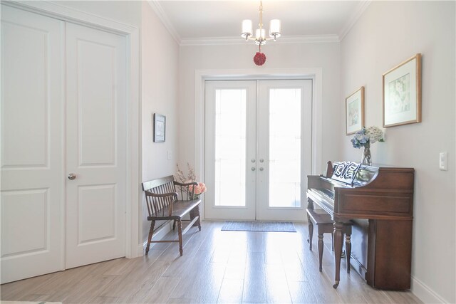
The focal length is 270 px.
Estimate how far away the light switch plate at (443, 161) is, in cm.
176.2
